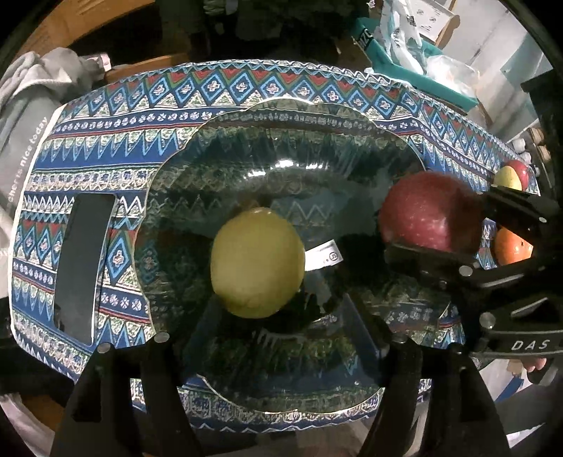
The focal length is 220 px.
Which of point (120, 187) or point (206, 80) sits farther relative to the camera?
point (206, 80)

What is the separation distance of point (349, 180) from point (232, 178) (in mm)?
110

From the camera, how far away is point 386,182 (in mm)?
178

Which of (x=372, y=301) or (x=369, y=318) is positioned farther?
(x=372, y=301)

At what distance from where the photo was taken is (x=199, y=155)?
192 millimetres

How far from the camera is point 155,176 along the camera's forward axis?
0.499ft

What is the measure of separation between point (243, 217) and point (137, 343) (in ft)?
0.490

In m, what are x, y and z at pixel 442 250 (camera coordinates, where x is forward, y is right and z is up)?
(0.090, 0.084, -0.011)

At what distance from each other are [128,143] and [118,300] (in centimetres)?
17.4

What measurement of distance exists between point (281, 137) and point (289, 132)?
0.034ft

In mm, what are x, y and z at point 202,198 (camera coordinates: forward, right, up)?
(190, -73, 29)

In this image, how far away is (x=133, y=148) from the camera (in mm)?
193

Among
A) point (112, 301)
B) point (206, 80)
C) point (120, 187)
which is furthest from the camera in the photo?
point (206, 80)

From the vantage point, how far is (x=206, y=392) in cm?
12.6

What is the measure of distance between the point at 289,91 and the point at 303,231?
0.555 ft

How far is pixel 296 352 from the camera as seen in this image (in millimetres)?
154

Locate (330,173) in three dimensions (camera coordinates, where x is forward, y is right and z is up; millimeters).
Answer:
(197, 46, 52)

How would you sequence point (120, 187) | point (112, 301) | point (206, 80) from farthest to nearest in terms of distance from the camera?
point (206, 80) > point (120, 187) > point (112, 301)

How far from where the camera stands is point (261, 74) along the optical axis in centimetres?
21.6

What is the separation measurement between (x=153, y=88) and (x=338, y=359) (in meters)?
0.363

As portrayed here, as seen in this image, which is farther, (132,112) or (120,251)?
(132,112)

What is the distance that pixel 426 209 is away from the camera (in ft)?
0.305

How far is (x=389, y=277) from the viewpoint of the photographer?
177 mm
